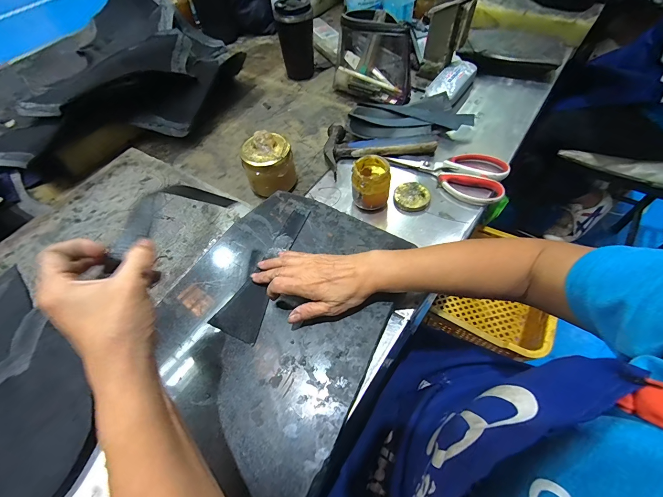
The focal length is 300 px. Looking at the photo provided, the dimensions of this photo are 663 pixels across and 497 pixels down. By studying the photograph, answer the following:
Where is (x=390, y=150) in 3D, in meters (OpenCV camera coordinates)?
(0.107, -0.179, 0.553)

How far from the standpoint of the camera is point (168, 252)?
17.12 inches

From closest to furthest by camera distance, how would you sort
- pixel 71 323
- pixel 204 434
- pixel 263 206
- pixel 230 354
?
pixel 71 323, pixel 204 434, pixel 230 354, pixel 263 206

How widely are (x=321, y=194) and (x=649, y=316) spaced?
0.42 meters

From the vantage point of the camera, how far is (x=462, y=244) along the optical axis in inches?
13.76

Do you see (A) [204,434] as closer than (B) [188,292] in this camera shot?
Yes

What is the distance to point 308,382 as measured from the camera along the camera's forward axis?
0.33m

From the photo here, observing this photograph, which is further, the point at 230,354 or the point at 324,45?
the point at 324,45

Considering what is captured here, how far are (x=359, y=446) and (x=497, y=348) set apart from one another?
1.621ft

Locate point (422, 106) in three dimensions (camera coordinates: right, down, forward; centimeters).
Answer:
(17.9, -28.1, 60.1)

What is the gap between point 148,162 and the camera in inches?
21.29

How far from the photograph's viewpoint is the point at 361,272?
346 millimetres

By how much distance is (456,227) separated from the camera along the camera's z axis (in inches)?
18.14

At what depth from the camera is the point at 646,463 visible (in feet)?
0.51

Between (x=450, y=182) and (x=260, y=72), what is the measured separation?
0.56 meters

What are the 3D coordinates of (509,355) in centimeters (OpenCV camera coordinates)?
(44.2, 26.6, 75.4)

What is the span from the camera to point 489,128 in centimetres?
58.9

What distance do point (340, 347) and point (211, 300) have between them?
0.564 feet

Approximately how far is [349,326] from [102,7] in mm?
1220

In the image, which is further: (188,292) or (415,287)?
(188,292)

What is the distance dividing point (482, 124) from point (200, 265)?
57.6 centimetres

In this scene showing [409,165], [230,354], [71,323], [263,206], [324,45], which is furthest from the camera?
[324,45]

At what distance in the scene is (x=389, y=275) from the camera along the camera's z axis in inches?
13.53
